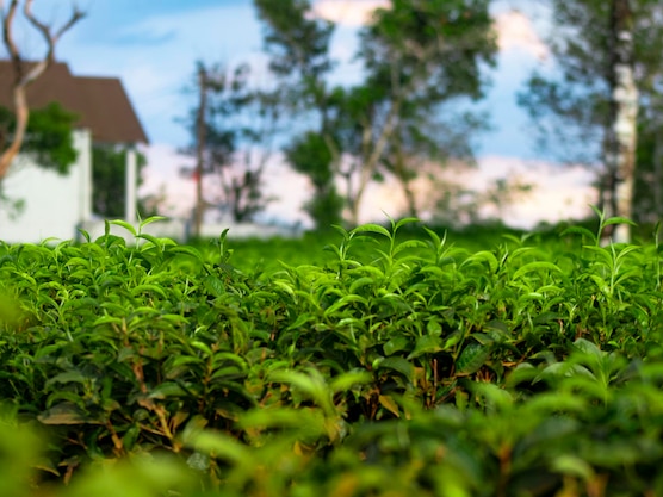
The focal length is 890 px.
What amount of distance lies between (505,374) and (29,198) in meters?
37.3

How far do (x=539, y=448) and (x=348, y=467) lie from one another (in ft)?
1.10

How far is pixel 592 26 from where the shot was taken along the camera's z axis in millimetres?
27634

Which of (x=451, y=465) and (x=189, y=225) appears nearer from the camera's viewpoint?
(x=451, y=465)

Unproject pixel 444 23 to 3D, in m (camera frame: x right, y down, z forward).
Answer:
(4.99, -9.98, 39.46)

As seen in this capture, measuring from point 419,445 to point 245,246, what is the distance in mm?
12619

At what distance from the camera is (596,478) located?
1.51 metres

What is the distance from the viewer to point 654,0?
82.9ft

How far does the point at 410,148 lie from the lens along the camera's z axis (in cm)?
4573

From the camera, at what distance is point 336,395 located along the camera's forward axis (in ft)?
8.08

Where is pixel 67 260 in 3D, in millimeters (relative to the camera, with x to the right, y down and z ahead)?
(-1084, 49, 3680)

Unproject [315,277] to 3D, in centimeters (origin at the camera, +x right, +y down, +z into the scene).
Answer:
(-5, 10, 301)

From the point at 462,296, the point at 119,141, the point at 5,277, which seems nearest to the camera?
the point at 462,296

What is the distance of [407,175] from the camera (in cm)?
4498

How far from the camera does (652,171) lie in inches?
1586

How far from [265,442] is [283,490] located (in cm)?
32

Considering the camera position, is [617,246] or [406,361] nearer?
[406,361]

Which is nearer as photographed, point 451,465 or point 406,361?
point 451,465

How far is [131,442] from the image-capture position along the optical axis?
2.37 metres

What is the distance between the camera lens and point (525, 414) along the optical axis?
156cm

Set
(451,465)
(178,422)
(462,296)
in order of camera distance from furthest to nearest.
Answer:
(462,296), (178,422), (451,465)

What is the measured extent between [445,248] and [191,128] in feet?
170

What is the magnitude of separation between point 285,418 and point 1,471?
0.49m
